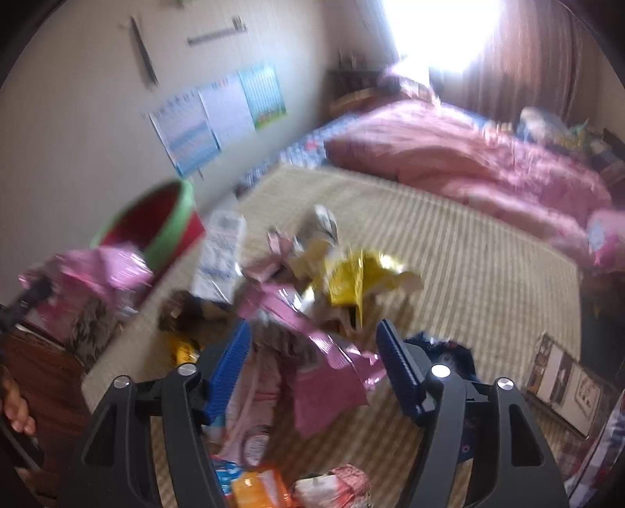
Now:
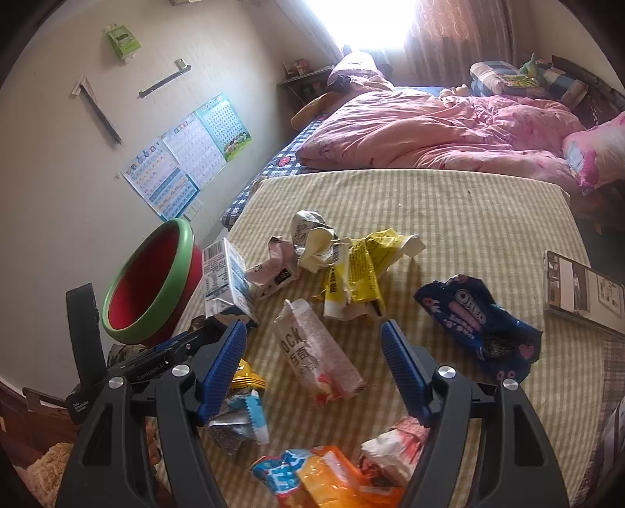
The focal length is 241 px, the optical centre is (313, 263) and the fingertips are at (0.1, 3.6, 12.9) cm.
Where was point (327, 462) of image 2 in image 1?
[264, 480]
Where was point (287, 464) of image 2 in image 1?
[225, 470]
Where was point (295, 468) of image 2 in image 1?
[232, 477]
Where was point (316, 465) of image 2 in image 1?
[252, 480]
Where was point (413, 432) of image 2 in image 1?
[350, 484]
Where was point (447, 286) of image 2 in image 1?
[434, 348]
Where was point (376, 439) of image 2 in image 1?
[313, 480]
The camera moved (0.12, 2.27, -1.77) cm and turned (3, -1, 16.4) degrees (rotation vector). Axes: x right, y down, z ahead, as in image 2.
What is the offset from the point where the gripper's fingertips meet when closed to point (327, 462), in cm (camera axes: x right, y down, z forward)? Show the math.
Same point in image 1: (264, 480)
Lens distortion: too large to triangulate
Estimated depth ≈ 11.2 cm
Right of the camera ≈ 0.9 cm
Down from the camera ≈ 12.4 cm
From the fingertips = (right, down, depth) − fingertips = (0.9, 12.4, 11.2) − (0.1, 3.6, 12.9) = (0.8, 8.8, -1.7) cm
If I closed now, would that point be between the fingertips? no
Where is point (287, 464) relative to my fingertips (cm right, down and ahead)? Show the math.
Same point in image 1: (225, 470)
Lens distortion: too large to triangulate
Estimated depth ≈ 11.5 cm
Right of the camera ≈ -1.7 cm
Down from the camera ≈ 13.0 cm
From the fingertips = (right, down, depth) − fingertips = (-1.7, 13.0, 11.5) − (0.1, 3.6, 12.9) = (-1.8, 9.4, -1.4) cm
If I closed now, would that point be between the fingertips? no
